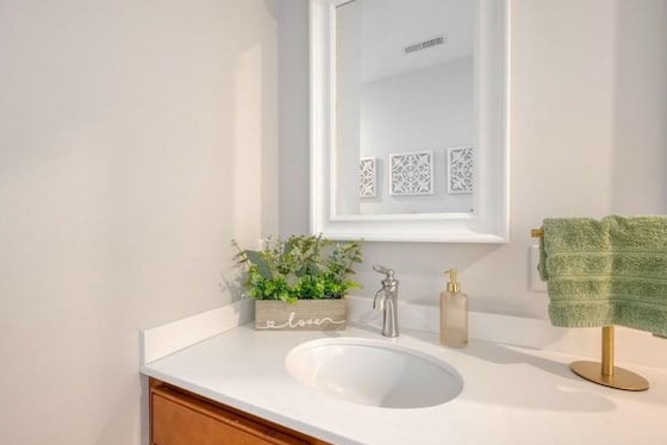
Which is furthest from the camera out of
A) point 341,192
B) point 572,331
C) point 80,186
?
point 341,192

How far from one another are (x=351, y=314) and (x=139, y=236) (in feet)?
2.15

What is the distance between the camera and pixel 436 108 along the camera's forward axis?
3.10 ft

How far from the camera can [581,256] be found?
656 millimetres

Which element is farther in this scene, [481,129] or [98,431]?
[481,129]

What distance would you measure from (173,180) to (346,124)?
0.57 m

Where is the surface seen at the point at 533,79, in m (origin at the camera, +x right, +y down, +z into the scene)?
(0.49, -0.35, 0.83)

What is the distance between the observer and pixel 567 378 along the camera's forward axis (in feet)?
2.20

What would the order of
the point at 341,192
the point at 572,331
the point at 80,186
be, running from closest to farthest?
the point at 80,186 → the point at 572,331 → the point at 341,192

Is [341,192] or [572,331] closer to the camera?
[572,331]

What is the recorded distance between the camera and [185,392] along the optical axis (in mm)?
686

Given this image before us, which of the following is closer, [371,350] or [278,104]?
[371,350]

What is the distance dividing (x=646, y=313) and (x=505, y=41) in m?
0.67

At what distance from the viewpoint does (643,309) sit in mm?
620

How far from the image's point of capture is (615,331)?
2.48 ft

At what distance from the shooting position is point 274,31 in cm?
118

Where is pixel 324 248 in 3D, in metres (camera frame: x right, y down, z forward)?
(-0.03, 0.09, 1.10)

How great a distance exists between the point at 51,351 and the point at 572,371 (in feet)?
3.40

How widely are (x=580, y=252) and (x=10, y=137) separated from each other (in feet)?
3.49

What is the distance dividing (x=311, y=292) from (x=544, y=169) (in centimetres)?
69

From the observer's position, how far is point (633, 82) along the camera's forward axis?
2.46 feet

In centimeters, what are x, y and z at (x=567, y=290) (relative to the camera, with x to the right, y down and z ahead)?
(45, 13, 65)

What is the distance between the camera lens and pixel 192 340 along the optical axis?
834 millimetres
